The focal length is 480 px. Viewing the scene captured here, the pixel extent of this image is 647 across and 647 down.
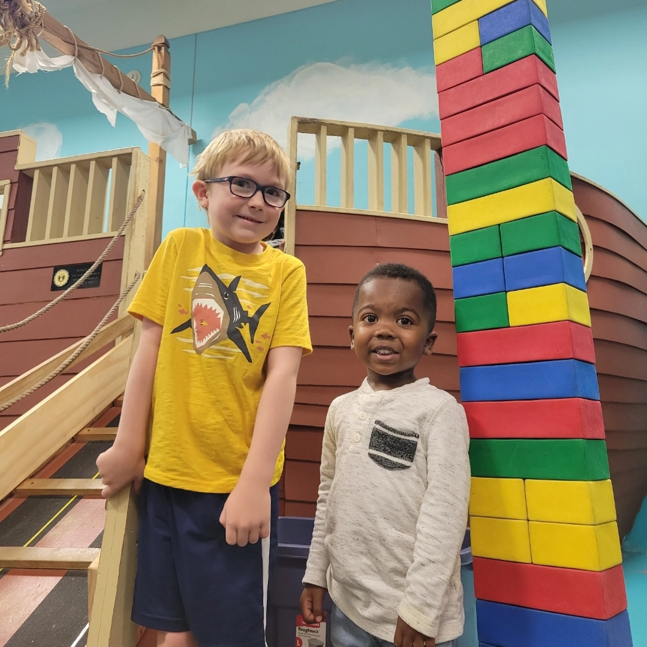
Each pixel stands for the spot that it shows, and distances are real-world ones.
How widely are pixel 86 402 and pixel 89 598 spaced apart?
121 centimetres

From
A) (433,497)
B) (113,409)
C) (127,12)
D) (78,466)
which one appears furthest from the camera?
(127,12)

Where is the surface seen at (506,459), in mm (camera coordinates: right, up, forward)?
(343, -255, 908)

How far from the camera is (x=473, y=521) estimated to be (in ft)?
3.08

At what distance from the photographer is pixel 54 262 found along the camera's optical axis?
2756 millimetres

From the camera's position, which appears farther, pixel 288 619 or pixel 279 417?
pixel 288 619

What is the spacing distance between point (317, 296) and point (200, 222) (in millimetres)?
2271

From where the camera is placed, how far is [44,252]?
2.78 m

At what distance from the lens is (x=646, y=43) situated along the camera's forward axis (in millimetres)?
2947

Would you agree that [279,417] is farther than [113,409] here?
No

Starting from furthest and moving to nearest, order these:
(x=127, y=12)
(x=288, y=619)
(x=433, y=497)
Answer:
(x=127, y=12) → (x=288, y=619) → (x=433, y=497)

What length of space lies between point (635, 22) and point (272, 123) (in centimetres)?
254

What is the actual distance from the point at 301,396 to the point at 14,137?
2.51 metres

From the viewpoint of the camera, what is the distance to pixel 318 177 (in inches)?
85.1

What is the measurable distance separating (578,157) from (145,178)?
8.44 ft

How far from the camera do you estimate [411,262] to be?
81.5 inches

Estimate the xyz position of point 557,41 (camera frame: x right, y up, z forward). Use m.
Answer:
(1.55, 1.88, 3.22)

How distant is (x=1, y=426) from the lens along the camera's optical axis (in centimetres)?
271

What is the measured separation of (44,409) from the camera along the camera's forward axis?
192 centimetres

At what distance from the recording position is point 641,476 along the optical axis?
2414mm

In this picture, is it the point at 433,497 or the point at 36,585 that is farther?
the point at 36,585

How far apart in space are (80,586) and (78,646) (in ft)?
0.77

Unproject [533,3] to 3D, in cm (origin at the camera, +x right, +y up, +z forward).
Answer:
(43, 66, 100)
